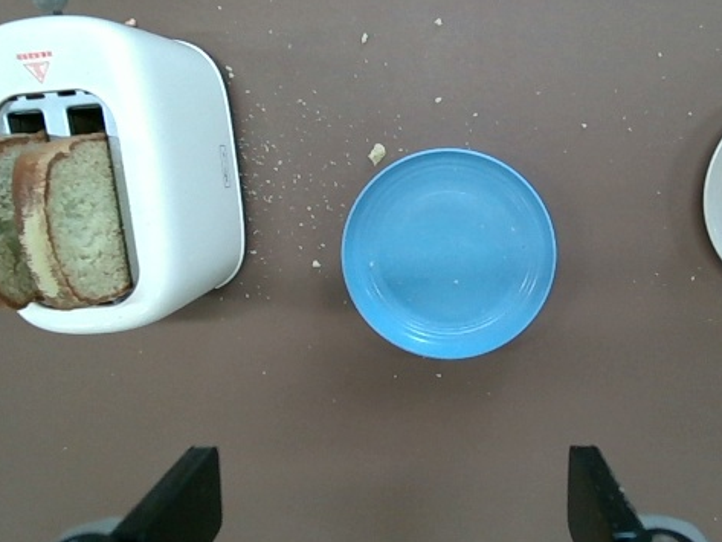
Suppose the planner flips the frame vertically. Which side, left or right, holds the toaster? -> left
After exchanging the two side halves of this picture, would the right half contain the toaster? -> yes
